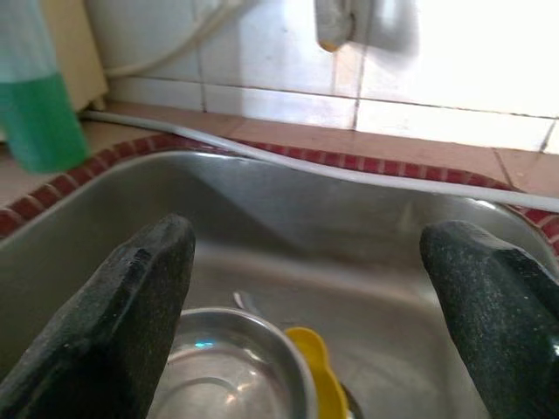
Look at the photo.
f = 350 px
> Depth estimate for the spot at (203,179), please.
0.396 m
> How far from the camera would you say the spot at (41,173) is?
0.326 m
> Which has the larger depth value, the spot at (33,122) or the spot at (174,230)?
the spot at (33,122)
